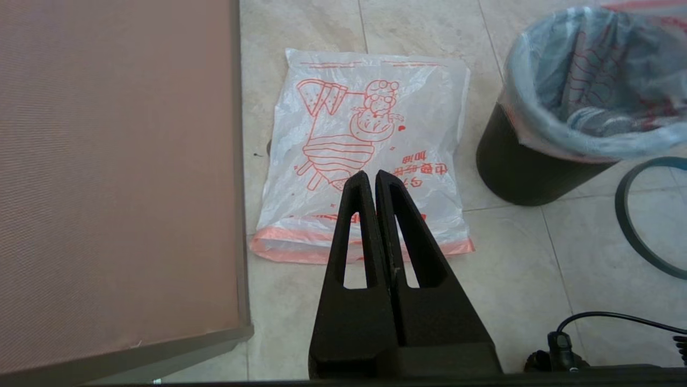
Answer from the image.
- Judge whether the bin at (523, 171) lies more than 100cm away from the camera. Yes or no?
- No
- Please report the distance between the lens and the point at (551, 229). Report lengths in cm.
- 70.4cm
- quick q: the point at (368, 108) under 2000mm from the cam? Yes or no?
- Yes
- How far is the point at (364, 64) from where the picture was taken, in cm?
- 76.9cm
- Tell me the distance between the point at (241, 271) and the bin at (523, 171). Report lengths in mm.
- 514mm
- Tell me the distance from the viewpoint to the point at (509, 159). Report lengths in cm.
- 60.6cm
